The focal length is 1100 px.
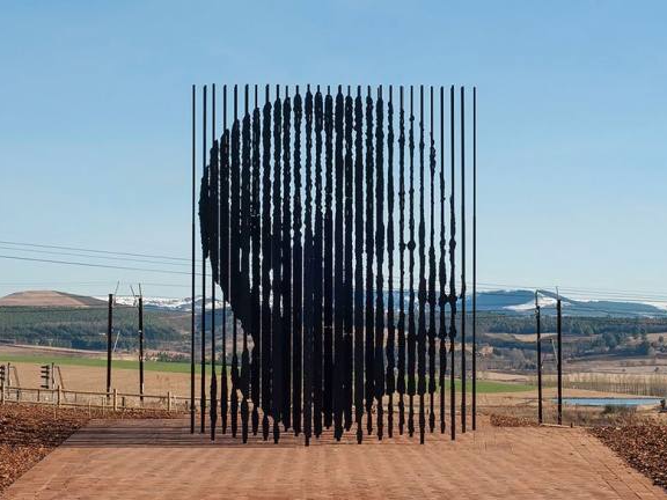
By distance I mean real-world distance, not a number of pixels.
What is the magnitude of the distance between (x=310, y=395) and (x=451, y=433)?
2.74 metres

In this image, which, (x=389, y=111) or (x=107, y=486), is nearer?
(x=107, y=486)

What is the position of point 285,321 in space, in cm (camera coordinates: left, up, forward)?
(81, -120, 1850)

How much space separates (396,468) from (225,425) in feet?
13.4

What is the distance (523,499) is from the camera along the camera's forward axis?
13331mm

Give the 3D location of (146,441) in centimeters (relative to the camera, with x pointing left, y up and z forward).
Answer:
(320, -328, 1879)

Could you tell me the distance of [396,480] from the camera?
47.9 feet

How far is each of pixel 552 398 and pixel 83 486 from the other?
67.7m

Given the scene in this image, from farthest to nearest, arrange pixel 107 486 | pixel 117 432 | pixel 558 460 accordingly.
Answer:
pixel 117 432, pixel 558 460, pixel 107 486

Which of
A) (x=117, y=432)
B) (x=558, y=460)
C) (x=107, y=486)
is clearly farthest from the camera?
(x=117, y=432)

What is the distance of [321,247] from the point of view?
18.3 meters

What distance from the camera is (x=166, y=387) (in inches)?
2784

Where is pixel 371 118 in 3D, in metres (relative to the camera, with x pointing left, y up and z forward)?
(-0.63, 2.20, 18.37)

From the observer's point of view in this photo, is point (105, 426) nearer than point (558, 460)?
No

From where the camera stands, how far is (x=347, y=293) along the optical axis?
18437mm

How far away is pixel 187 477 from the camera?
48.6ft

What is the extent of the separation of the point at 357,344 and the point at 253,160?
141 inches

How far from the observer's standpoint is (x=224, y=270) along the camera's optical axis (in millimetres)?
18801

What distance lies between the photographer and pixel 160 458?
16.6 metres

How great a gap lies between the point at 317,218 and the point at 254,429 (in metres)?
3.79

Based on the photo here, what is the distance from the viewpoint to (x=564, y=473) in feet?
50.7

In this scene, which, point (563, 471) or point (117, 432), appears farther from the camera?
point (117, 432)

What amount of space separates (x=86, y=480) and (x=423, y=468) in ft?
15.4
